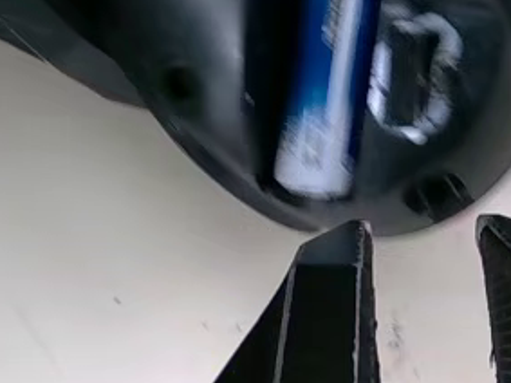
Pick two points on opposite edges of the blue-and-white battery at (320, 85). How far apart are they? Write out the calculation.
Actual size ≈ 1.1 cm
Edge pixels: (293, 81), (365, 92)
Size in the image = √((365 - 293)² + (92 - 81)²) = 73 px
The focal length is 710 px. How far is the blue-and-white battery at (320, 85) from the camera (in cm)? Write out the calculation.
Depth = focal length × actual size / size in the image = 710 × 1.1 / 73 = 10.7 cm
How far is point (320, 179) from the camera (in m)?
0.116
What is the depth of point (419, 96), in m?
0.108
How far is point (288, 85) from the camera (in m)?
0.111
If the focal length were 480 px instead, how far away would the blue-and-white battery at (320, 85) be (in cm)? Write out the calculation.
Depth = focal length × actual size / size in the image = 480 × 1.1 / 73 = 7.2 cm
